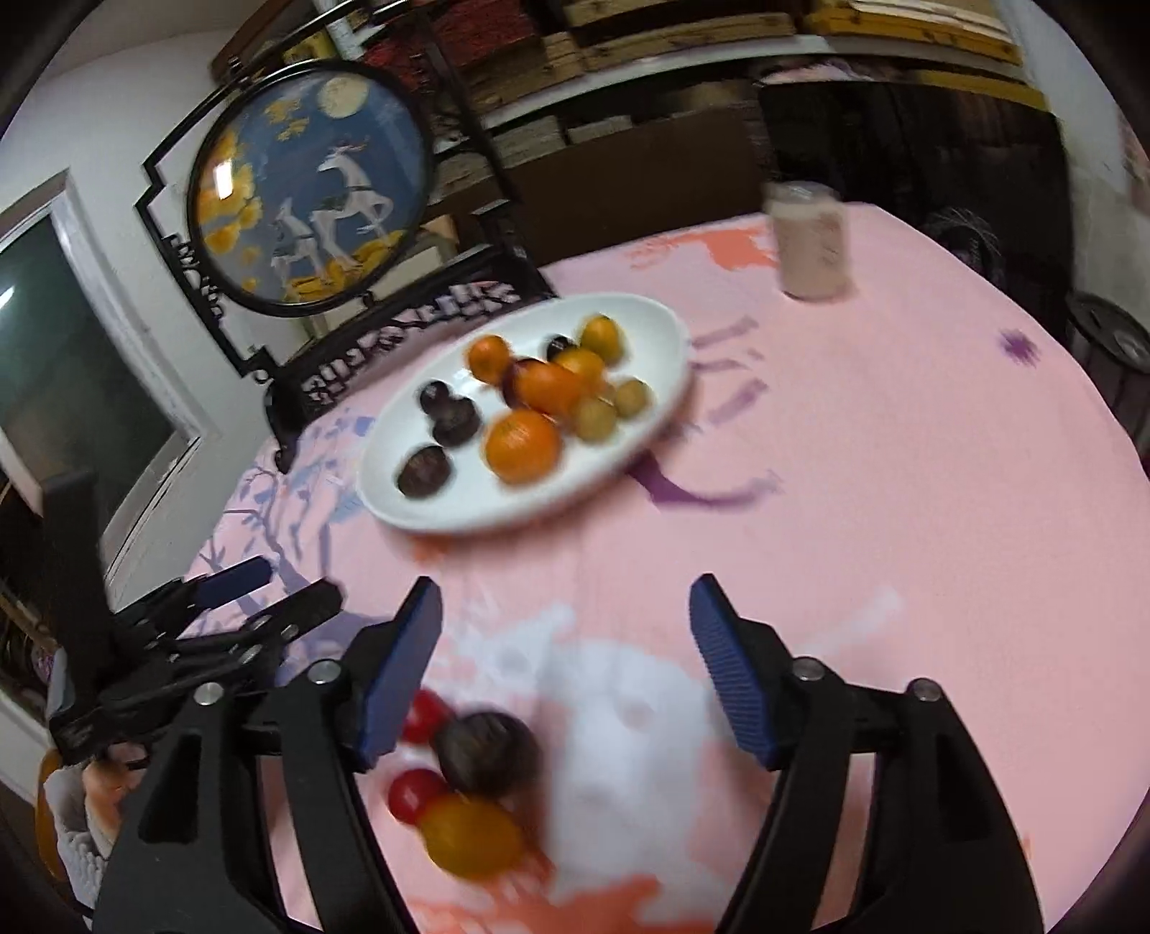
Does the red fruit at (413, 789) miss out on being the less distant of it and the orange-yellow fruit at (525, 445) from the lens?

no

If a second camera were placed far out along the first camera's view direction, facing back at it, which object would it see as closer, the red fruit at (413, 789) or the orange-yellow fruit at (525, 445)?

the orange-yellow fruit

